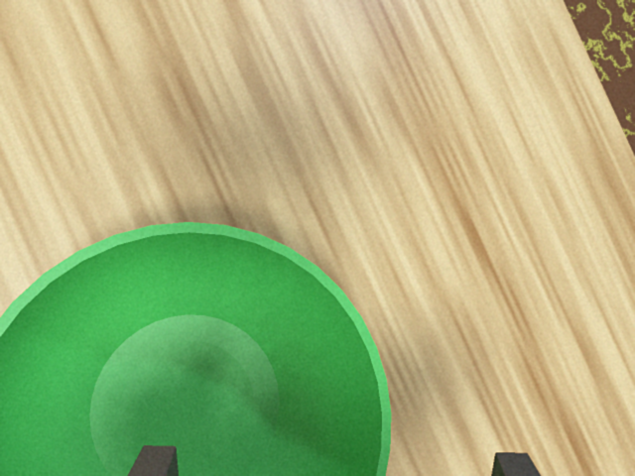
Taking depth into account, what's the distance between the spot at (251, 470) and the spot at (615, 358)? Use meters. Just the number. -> 0.167
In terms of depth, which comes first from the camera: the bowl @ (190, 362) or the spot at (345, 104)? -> bowl @ (190, 362)
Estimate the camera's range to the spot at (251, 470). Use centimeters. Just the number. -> 18.8
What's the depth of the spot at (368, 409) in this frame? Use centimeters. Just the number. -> 16.9
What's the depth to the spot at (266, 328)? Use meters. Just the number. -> 0.191
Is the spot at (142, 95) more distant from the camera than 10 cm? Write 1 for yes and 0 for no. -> 1
